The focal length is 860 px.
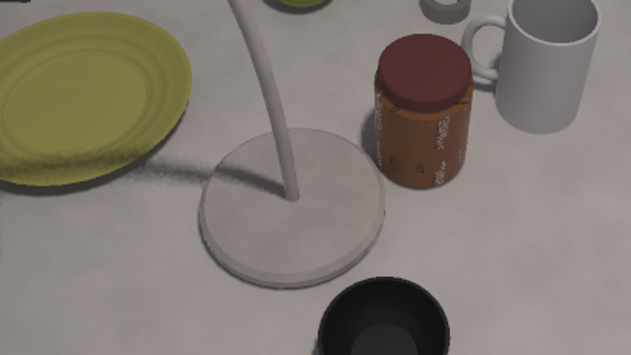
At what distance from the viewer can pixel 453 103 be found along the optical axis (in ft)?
2.121

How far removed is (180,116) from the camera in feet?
2.510

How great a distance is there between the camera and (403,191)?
2.384 ft

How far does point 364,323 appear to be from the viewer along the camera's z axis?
65.2cm

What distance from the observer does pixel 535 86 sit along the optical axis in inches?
27.71

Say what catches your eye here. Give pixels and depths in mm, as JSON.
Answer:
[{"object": "bowl", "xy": [384, 338], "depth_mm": 647}, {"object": "plate", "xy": [69, 99], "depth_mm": 806}]

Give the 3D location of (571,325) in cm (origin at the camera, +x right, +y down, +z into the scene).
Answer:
(19.5, 11.3, 64.4)

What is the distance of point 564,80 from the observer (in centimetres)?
69.4

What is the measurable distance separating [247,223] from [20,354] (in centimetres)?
18.3

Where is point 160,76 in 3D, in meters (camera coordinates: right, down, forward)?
(-0.139, -0.094, 0.807)

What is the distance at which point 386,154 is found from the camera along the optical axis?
27.90 inches

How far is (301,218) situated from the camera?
0.697 m
